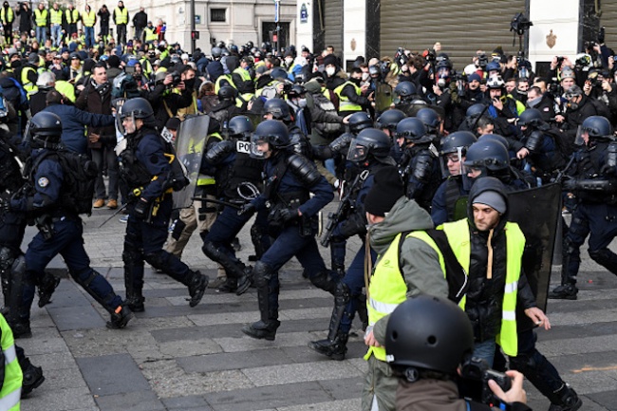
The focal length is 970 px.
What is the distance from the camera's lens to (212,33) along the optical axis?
4016 centimetres

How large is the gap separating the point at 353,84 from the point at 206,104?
291 cm

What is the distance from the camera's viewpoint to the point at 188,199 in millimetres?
9688

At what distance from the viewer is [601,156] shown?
8812 mm

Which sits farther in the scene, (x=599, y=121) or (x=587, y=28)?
(x=587, y=28)

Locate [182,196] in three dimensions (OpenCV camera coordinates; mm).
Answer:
(-1260, -86, 9750)

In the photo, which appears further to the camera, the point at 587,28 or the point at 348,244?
the point at 587,28

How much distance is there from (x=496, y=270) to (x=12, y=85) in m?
12.1

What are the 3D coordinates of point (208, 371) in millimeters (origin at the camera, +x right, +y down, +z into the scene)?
(-717, 1189, 6969)

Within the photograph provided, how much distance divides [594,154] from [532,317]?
13.4 ft

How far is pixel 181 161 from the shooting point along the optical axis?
9750 mm

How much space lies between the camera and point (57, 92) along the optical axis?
1193 centimetres

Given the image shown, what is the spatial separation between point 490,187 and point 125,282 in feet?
14.8

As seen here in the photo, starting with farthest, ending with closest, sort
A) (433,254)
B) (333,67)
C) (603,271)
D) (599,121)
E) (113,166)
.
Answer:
(333,67) → (113,166) → (603,271) → (599,121) → (433,254)

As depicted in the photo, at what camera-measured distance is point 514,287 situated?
5.20 meters

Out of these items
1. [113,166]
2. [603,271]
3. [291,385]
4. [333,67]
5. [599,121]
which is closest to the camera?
[291,385]

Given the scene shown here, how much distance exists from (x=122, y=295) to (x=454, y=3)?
16.9 m

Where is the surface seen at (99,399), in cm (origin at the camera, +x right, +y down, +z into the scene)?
(-137, 127, 637)

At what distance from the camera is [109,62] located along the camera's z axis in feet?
55.6

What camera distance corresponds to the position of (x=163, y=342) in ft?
25.2

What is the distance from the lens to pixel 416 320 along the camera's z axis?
3021 mm

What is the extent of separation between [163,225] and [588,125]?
3981 millimetres

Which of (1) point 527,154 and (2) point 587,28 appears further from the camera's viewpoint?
(2) point 587,28
